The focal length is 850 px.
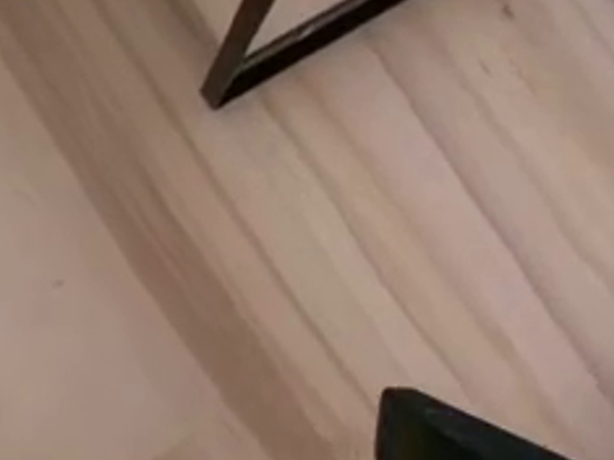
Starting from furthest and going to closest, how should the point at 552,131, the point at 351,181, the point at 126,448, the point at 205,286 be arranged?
the point at 552,131 > the point at 351,181 > the point at 205,286 > the point at 126,448

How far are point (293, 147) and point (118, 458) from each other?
0.508 ft

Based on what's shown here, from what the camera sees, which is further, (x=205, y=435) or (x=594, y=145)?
(x=594, y=145)

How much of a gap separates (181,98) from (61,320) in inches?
4.40

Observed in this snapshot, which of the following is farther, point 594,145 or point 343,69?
point 594,145

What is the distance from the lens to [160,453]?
342mm

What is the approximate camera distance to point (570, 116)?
428mm

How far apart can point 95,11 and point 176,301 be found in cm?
13.5

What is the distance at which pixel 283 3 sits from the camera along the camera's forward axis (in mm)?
349

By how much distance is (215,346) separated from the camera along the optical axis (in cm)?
35.8

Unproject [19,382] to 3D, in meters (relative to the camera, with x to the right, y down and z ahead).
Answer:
(-0.117, 0.063, 0.331)

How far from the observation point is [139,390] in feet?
1.133

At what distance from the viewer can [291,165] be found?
0.384 metres

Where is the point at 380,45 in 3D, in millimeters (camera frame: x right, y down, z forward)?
(30, -83, 409)

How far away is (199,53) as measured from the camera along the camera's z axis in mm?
384

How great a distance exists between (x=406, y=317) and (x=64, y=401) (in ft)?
0.496

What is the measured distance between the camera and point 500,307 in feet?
1.307

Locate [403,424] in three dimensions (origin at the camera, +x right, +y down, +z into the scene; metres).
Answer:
(0.011, 0.023, 0.105)

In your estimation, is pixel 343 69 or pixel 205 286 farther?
pixel 343 69

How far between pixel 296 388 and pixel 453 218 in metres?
0.104

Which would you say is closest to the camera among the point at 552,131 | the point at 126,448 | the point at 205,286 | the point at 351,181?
the point at 126,448

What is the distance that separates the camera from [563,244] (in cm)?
41.3

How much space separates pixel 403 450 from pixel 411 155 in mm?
304
